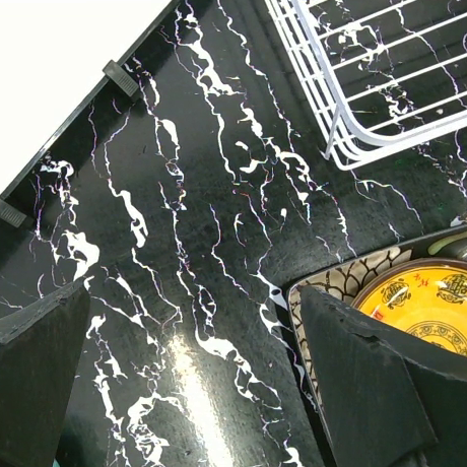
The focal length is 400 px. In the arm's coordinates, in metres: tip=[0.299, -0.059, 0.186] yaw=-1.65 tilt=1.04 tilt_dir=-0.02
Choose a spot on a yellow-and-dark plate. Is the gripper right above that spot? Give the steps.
Yellow-and-dark plate: at (451, 304)
Where the gripper would land: (221, 302)
Error right in the image ≈ 0.172 m
Error up in the image ≈ -0.001 m
Image right, in the arm's axes = (cos(yaw), sin(yaw)) = (cos(-1.65), sin(-1.65)) = (-0.079, -0.997)
Image up, in the arm's axes = (-sin(yaw), cos(yaw)) = (0.997, -0.079)
Move = error right * image right + error up * image up = 0.172 * (-0.079, -0.997) + (-0.001) * (0.997, -0.079) = (-0.015, -0.171) m
Target = tip + move = (0.299, -0.059) + (-0.015, -0.171) = (0.284, -0.230) m
Distance to move = sqrt((-0.015)^2 + (-0.171)^2) = 0.172 m
Lined up (within 0.02 m)? 0.172 >= 0.02, so no
